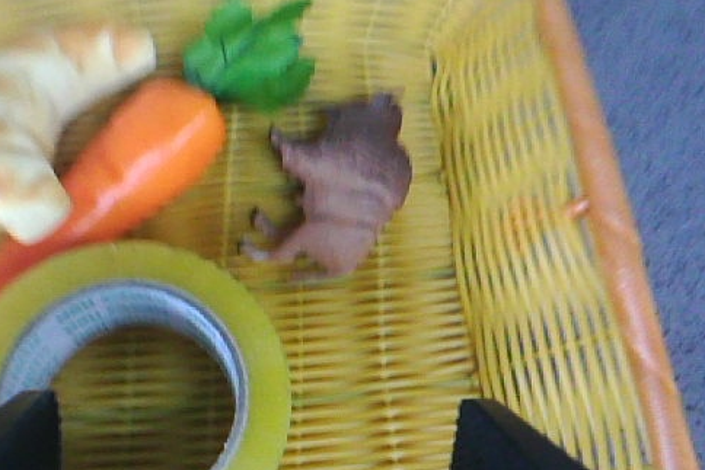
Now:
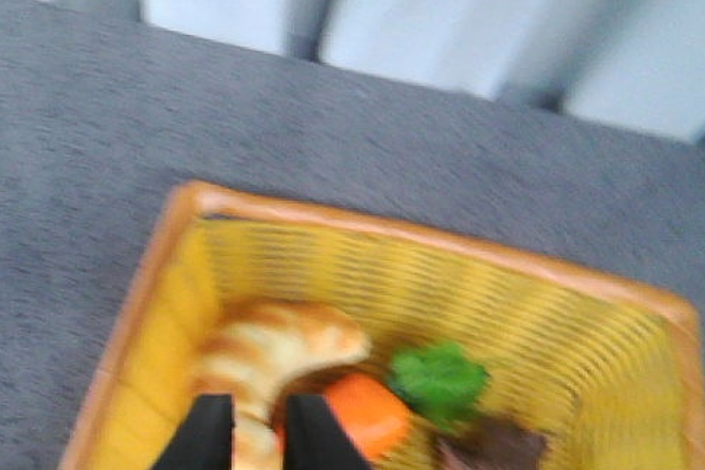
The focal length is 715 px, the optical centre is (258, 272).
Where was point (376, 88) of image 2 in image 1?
out of view
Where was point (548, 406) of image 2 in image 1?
[402, 74]
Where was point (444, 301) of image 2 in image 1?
out of view
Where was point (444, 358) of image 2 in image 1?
[250, 33]
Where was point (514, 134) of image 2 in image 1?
out of view
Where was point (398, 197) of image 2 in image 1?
out of view
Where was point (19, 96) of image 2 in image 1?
out of view
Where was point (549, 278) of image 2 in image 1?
out of view
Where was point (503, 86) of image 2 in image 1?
out of view
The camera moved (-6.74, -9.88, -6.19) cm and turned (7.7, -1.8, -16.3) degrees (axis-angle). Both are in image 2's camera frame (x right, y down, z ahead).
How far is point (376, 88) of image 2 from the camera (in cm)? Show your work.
In image 1: out of view, so can't triangulate
Depth by eye ≈ 51.2 cm
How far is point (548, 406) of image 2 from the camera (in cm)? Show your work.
In image 1: (402, 74)
Lens distortion: small
With the camera's turn undone = (402, 74) rotated by (-7.7, 1.8, 16.3) degrees = (457, 222)
Disparity in y = 222 - 406 = -184 px
Pixels from centre = 222 - 272 = -50 px
Depth = (focal length * move down - pixels from centre * move ahead) / disparity = (715 * (-9.88) - (-50) * (-6.19)) / (-184) = (-7064.2 - 309.5) / (-184) = -7373.7 / (-184) = 40.1 cm
